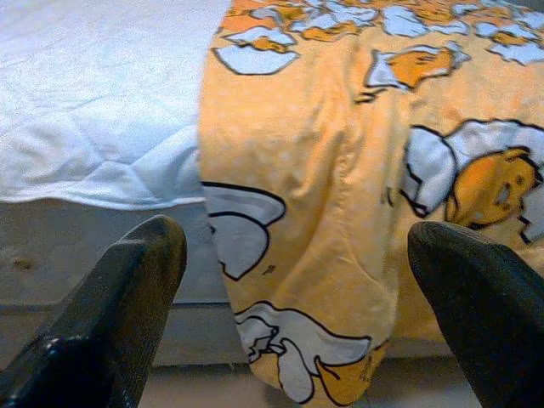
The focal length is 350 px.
(1) From the camera, how far is the spot at <286, 390>?
Solution: 0.556 m
(2) From the camera, how far is the spot at <460, 230>?
Solution: 0.084 m
(3) From the camera, how far is the spot at <141, 71>?
Solution: 0.543 m
(4) From the camera, how far is the spot at <424, 135>?
Solution: 0.438 m
